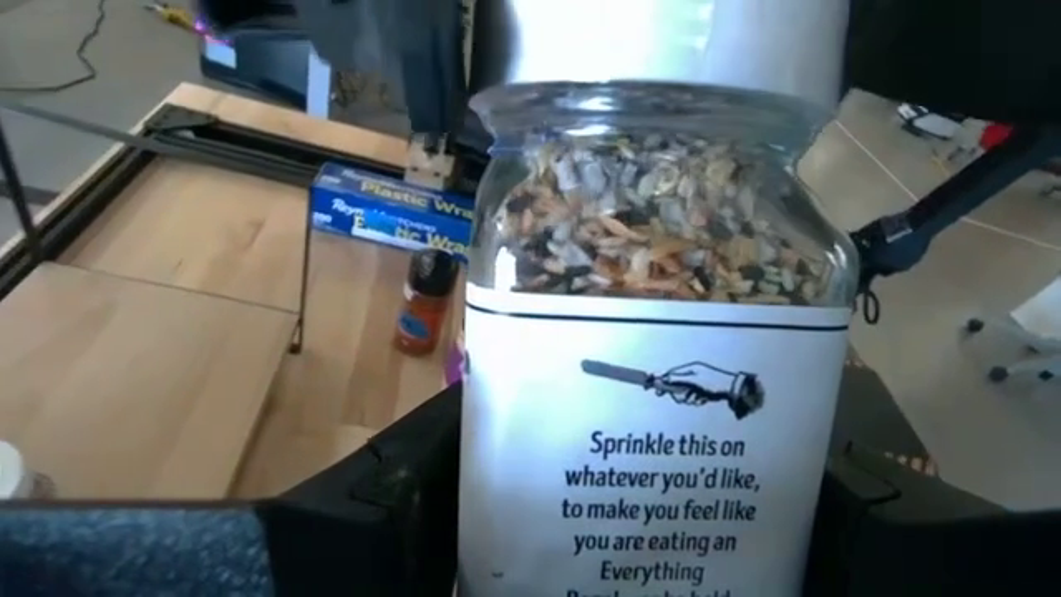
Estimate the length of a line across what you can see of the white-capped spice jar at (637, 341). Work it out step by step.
True size: about 4.2 cm
Edge pixels: (465, 336), (846, 348)
Apparent size = sqrt((846 - 465)^2 + (348 - 336)^2) = 381 px
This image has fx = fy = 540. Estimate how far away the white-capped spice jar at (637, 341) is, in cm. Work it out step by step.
Distance from the camera = focal length * true size / apparent size = 540 * 4.2 / 381 = 6.0 cm
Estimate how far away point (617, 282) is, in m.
0.055
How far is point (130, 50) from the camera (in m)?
2.354
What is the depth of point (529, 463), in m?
0.058
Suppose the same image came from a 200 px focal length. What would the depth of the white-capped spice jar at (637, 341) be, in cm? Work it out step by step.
Distance from the camera = focal length * true size / apparent size = 200 * 4.2 / 381 = 2.2 cm
